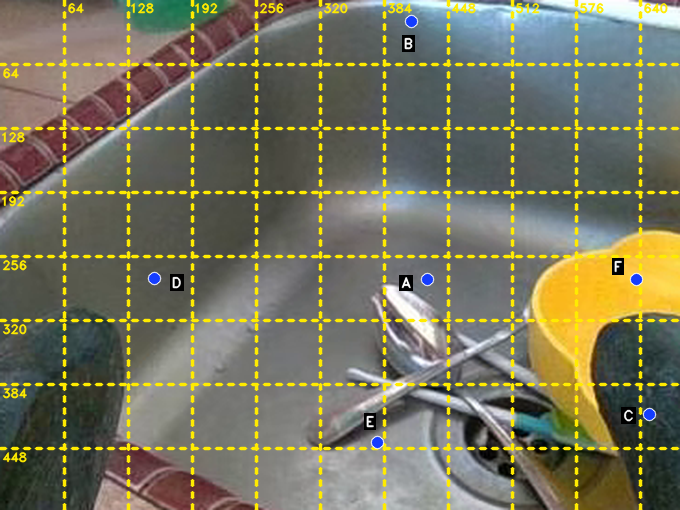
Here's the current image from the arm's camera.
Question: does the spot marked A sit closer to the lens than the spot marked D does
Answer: nope

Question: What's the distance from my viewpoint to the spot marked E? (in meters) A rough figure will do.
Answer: 0.37 m

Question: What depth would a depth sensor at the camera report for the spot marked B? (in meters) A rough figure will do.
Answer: 0.43 m

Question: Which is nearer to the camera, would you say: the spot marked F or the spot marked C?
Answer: the spot marked C

